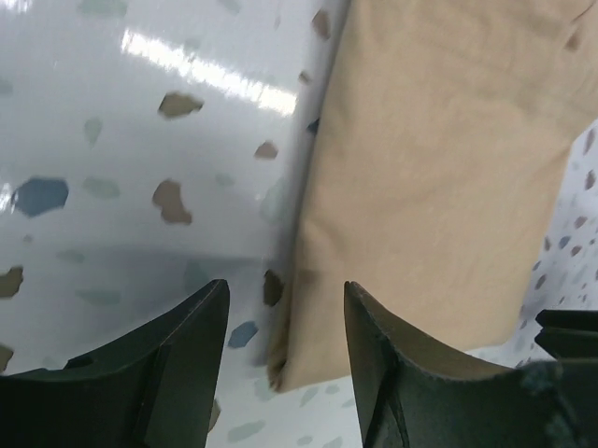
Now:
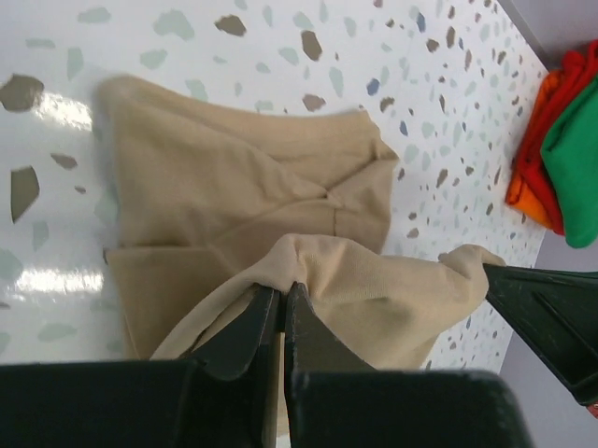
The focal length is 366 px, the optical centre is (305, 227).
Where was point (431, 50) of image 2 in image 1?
out of view
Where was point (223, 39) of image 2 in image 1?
out of view
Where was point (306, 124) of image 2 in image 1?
out of view
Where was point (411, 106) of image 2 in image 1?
out of view
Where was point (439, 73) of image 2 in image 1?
out of view
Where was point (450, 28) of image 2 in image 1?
out of view
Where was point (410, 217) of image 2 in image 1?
out of view
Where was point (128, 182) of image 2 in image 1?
out of view
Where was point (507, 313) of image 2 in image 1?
moved
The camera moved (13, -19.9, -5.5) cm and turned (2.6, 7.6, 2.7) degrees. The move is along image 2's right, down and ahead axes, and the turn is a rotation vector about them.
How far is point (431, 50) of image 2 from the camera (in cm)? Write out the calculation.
Match in image 1: out of view, so can't triangulate
Depth by eye ≈ 33.5 cm
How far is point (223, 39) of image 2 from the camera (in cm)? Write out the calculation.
Match in image 1: out of view, so can't triangulate
Depth by eye ≈ 21.3 cm
